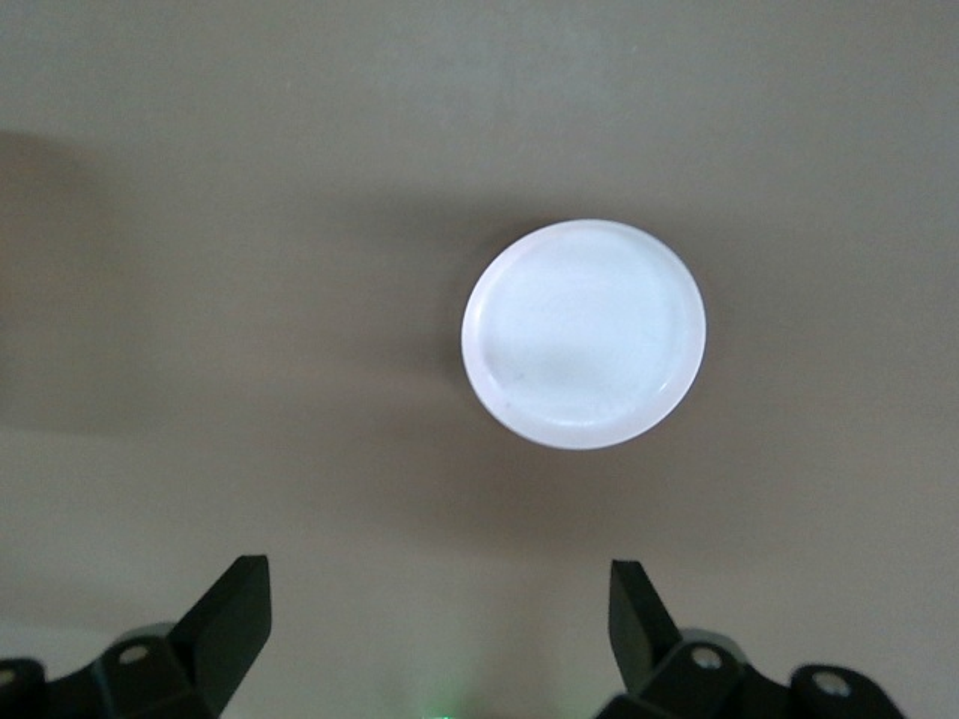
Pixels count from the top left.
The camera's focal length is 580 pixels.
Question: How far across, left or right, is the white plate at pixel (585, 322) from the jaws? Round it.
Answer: Probably 4 inches right.

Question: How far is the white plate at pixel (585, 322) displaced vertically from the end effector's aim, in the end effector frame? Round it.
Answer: 2 inches up in the tool frame.

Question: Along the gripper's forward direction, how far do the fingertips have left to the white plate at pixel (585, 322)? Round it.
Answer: 12 inches or so.

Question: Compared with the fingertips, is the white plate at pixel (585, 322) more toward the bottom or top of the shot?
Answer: The white plate at pixel (585, 322) is closer to the top edge than the fingertips.

